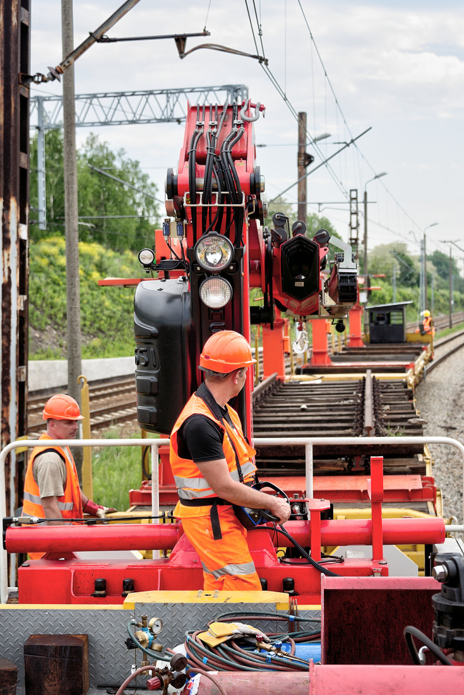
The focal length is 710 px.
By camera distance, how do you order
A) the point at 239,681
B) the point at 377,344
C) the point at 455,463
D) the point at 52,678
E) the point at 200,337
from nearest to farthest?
the point at 239,681
the point at 52,678
the point at 200,337
the point at 455,463
the point at 377,344

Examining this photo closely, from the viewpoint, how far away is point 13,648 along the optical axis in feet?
11.3

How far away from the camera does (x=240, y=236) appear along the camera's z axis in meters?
4.20

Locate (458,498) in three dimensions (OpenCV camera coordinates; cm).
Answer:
(346, 232, 1089)

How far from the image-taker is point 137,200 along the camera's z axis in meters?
60.9

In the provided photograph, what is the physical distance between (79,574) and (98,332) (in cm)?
2742

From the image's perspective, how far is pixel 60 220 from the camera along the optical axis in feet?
130

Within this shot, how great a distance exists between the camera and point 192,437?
356cm

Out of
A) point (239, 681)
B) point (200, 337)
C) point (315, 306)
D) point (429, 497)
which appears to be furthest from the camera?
point (429, 497)

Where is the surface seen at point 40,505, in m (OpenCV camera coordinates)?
(-1.26, 1.05, 4.70)

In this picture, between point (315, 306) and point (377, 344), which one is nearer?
point (315, 306)

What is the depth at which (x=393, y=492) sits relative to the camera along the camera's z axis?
254 inches

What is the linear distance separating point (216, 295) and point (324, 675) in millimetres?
2492

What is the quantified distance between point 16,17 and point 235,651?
560 centimetres

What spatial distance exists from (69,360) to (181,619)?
5645 millimetres

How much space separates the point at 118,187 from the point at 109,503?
45421 mm

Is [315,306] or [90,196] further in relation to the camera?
[90,196]

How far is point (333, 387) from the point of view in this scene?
40.0ft

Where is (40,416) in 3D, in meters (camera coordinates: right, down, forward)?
(-4.61, 1.66, 17.14)

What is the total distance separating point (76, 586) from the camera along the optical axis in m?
4.22

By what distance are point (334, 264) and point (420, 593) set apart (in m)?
2.57

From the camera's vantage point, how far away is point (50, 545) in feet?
14.1

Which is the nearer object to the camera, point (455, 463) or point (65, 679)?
point (65, 679)
